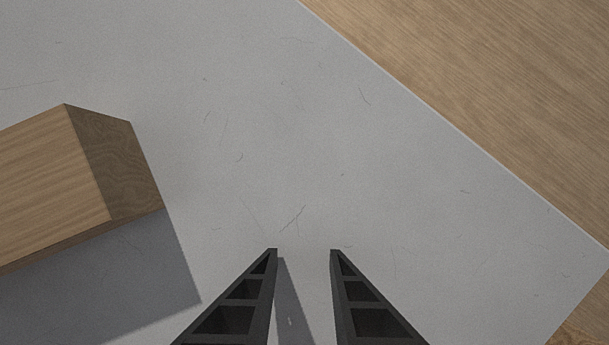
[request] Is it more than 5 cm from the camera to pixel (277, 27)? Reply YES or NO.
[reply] YES.
